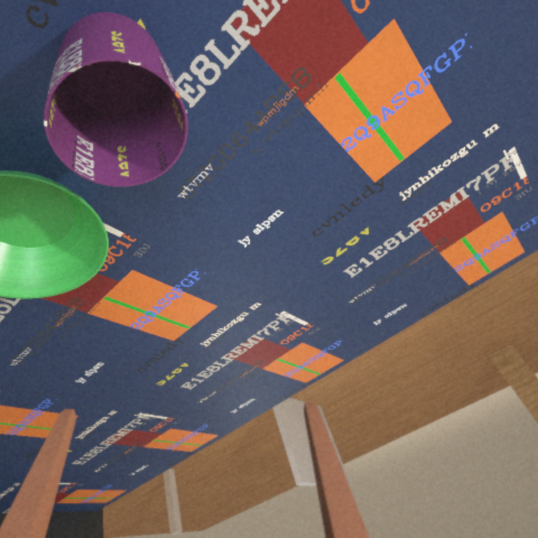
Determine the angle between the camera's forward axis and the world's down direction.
About 52 deg.

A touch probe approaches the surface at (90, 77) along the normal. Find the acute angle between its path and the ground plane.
About 90 deg.

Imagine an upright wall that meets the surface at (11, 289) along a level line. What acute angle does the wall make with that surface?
About 27 deg.

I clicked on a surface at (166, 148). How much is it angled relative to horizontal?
About 88 deg.

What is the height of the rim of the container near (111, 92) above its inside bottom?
About 7.4 cm.

